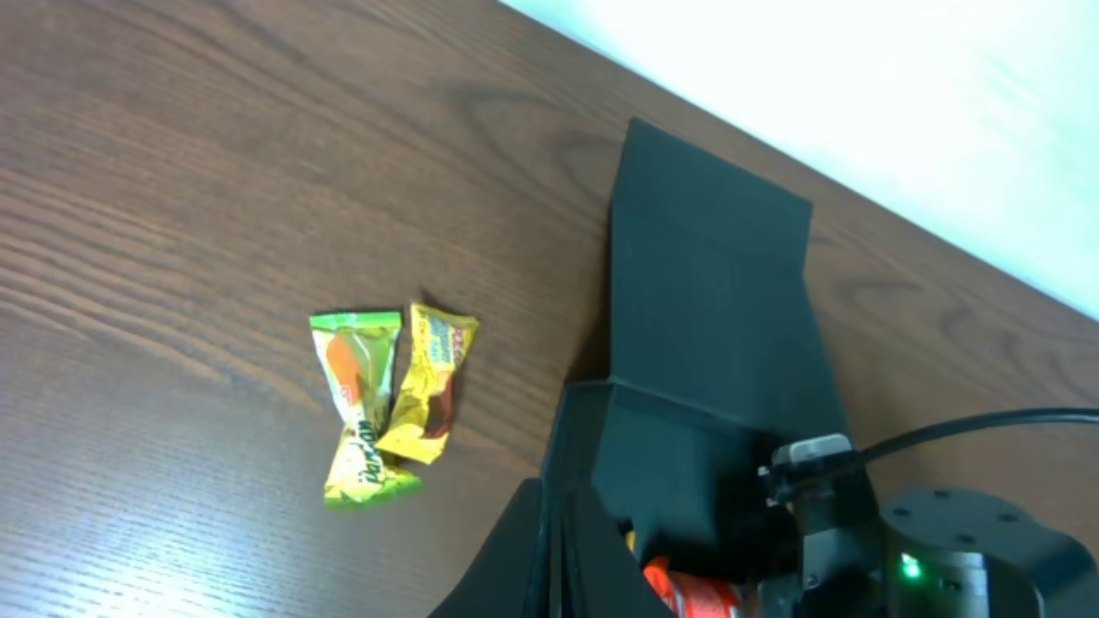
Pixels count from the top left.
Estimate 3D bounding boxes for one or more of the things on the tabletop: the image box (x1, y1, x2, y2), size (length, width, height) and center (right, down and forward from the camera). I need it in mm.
- yellow snack packet: [378, 304, 479, 464]; [97, 42, 44]; [-81, 49, 369] mm
- green and yellow packet: [309, 311, 421, 506]; [121, 57, 42]; [-116, 59, 356] mm

